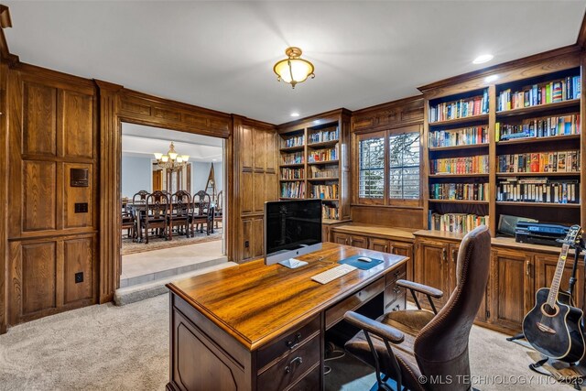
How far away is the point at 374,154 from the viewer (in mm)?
3902

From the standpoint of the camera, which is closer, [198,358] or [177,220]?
[198,358]

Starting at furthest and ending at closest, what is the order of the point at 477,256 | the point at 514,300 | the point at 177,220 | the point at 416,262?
the point at 177,220 → the point at 416,262 → the point at 514,300 → the point at 477,256

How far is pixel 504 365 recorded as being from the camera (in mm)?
1998

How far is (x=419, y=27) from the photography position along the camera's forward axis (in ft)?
6.47

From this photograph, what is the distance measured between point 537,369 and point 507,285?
0.68 m

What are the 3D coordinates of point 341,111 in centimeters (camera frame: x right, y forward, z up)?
(75, 401, 131)

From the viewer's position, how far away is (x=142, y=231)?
21.7 ft

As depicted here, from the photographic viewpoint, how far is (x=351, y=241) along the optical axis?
360cm

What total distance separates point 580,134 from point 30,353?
5.01 m

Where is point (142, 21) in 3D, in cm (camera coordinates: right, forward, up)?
(-112, 192, 129)

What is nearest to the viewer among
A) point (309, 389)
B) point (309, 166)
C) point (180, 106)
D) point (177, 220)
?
point (309, 389)

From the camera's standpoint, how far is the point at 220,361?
3.96 feet

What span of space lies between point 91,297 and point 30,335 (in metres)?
0.64

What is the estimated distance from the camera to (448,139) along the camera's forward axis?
3064 mm

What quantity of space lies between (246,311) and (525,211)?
10.0 feet

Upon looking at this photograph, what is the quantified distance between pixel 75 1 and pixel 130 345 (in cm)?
267

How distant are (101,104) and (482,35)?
12.8ft

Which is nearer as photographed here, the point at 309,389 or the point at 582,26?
the point at 309,389

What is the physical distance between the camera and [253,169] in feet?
15.3

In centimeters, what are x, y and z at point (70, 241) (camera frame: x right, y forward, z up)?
(-249, 289, -51)

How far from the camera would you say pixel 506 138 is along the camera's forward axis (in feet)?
8.58
